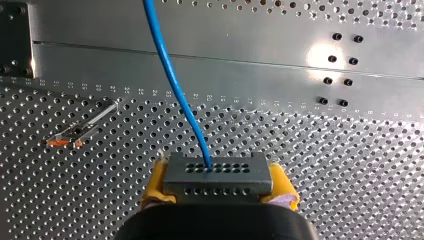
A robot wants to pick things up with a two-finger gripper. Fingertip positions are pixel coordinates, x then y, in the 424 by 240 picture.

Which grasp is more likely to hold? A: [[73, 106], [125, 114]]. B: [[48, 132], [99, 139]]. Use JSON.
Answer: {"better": "B", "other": "misses"}

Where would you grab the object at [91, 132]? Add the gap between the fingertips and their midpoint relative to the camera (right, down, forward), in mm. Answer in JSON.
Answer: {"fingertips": [[42, 120], [106, 146]], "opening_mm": 69, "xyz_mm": [-145, 6, 316]}

